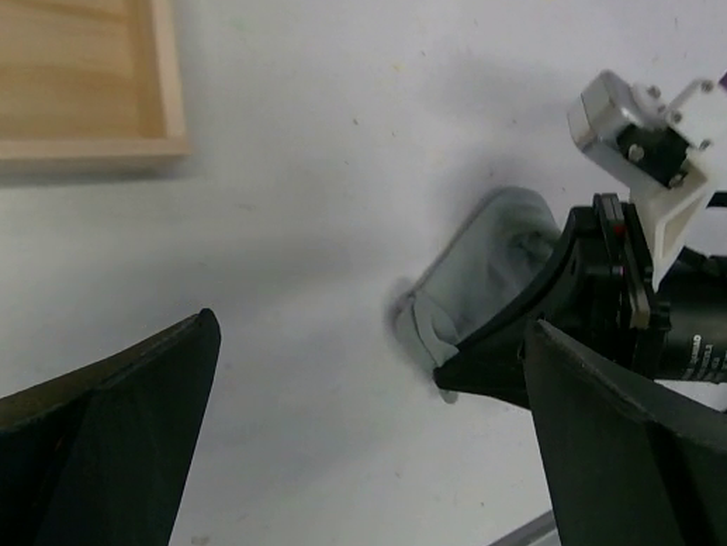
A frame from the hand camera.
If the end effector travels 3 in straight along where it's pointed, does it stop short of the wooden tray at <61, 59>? Yes.
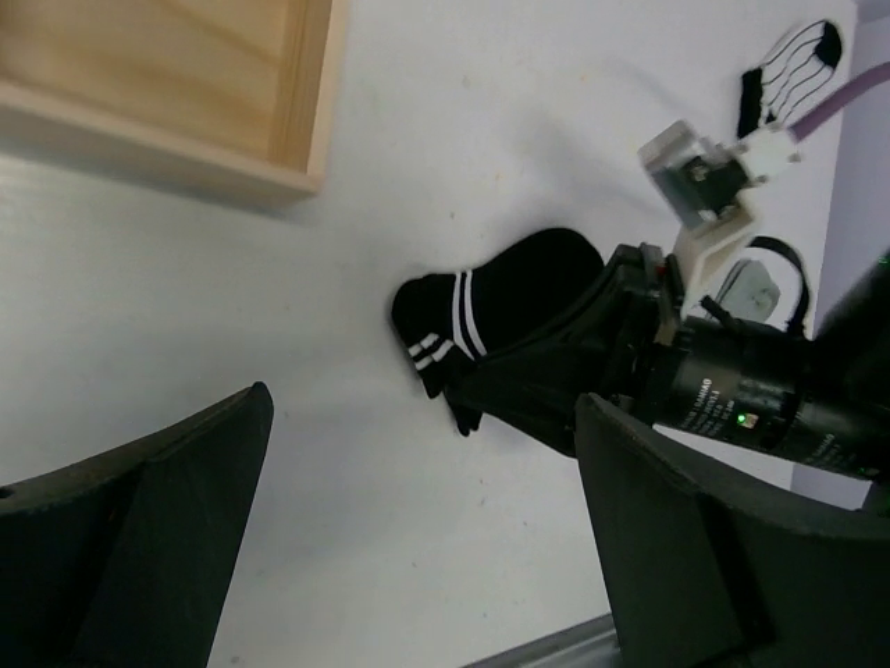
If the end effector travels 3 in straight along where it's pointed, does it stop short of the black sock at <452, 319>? Yes.
